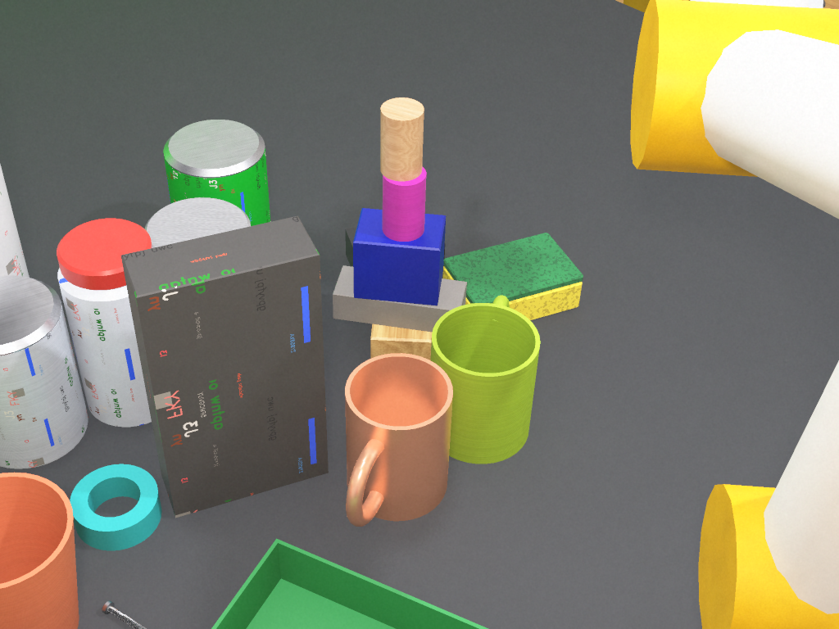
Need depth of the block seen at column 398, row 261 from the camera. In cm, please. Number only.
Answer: 79.6
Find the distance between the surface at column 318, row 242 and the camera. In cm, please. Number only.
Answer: 94.8
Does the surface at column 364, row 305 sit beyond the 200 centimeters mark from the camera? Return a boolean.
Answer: False
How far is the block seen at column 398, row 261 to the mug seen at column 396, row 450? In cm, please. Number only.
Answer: 15.6
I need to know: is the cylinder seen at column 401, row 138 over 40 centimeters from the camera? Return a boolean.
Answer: True
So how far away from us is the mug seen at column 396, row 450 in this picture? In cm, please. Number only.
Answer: 69.4
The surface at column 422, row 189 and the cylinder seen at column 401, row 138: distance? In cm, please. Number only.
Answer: 4.3
